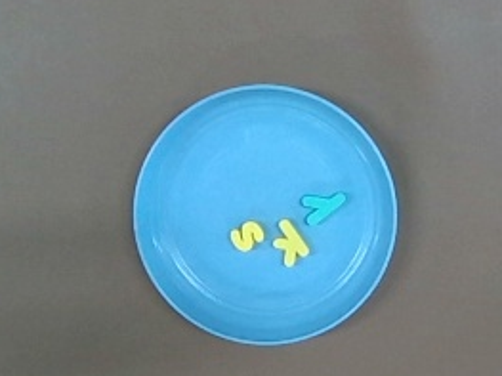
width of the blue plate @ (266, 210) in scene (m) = 0.197
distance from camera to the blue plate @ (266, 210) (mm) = 572
